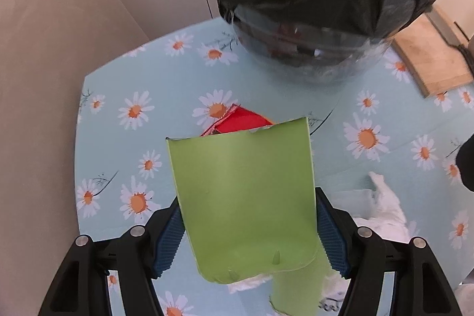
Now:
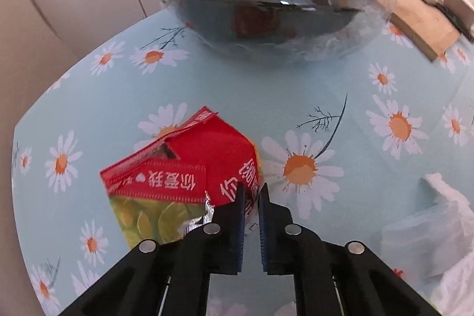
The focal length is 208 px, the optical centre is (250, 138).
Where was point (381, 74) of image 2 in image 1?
[367, 99]
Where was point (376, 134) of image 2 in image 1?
[345, 138]
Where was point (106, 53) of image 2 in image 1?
[178, 40]
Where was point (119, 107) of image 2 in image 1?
[186, 83]
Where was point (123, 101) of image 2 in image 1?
[190, 80]
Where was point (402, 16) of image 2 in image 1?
[409, 55]
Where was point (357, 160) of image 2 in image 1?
[325, 149]
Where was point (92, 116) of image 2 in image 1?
[165, 85]
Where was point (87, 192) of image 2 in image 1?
[153, 132]
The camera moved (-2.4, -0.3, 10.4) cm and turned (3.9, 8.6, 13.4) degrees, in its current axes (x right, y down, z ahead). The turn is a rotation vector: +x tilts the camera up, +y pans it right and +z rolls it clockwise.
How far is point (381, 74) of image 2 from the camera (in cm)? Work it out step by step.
Match in image 1: (367, 99)
Lens distortion: too large to triangulate
Depth: about 17.2 cm
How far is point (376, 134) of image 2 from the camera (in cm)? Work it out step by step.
Match in image 1: (345, 138)
Lens distortion: too large to triangulate
Depth: about 14.8 cm
